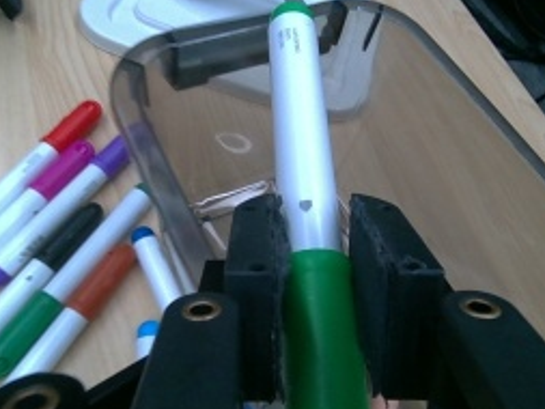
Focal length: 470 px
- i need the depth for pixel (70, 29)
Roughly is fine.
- 36cm
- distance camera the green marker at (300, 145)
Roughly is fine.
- 13cm
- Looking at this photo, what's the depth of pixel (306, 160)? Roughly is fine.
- 12cm
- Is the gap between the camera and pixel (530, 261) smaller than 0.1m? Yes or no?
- No
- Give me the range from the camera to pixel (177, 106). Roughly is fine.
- 23cm
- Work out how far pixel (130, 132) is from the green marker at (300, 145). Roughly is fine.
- 8cm
